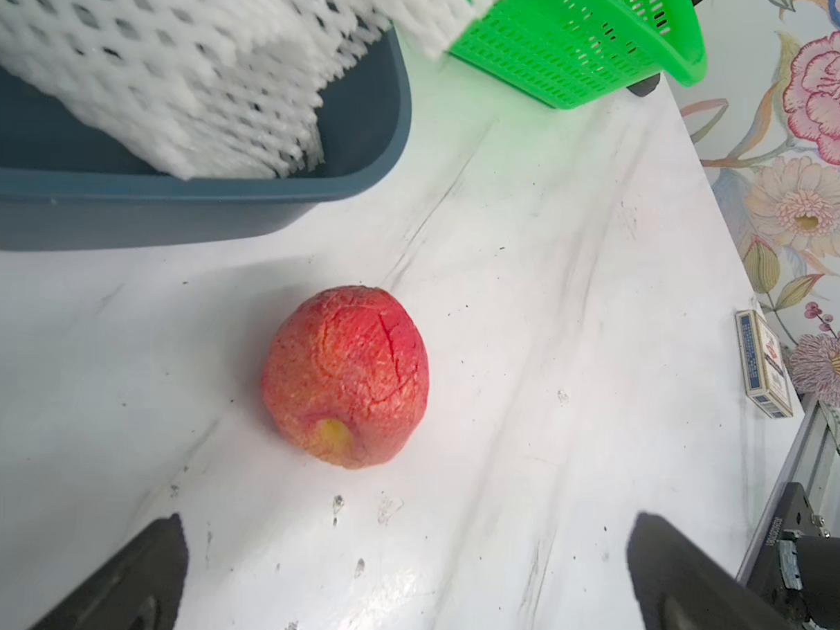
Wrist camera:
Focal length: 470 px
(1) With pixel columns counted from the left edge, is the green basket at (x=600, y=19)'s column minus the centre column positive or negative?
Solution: positive
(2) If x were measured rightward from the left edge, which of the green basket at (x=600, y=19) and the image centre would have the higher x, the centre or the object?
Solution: the object
